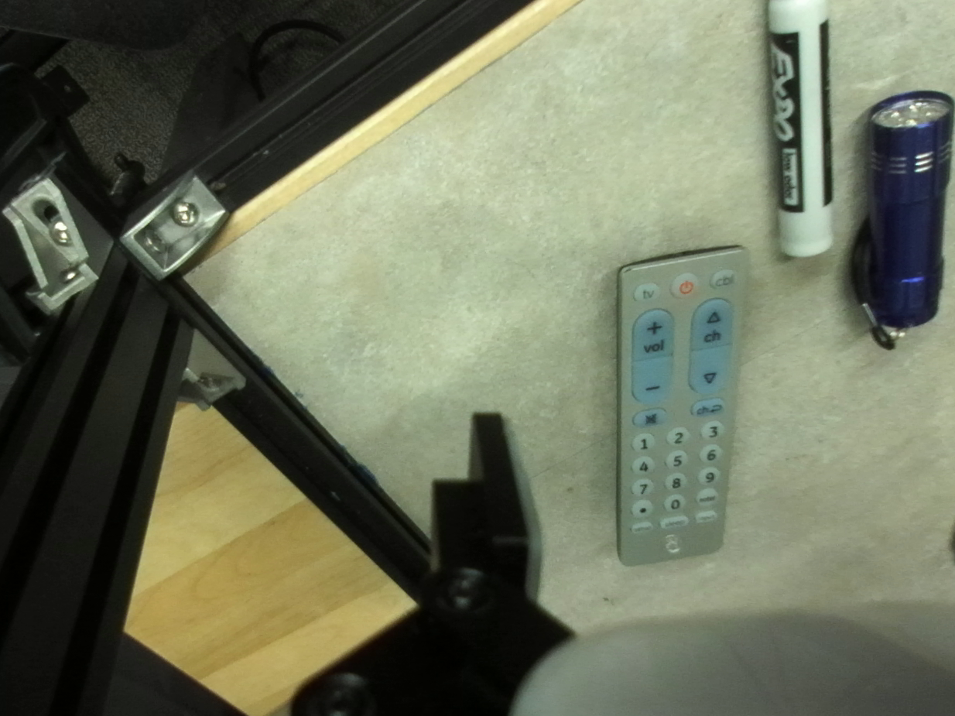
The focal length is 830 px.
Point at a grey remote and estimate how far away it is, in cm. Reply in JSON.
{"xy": [681, 412], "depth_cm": 33.7}
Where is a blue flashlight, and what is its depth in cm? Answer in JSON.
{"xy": [905, 218], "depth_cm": 29.7}
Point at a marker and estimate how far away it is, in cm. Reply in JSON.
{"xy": [802, 131], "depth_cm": 27.7}
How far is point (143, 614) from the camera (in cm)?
41.4
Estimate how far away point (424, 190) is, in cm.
29.5
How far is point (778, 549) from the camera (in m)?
0.431
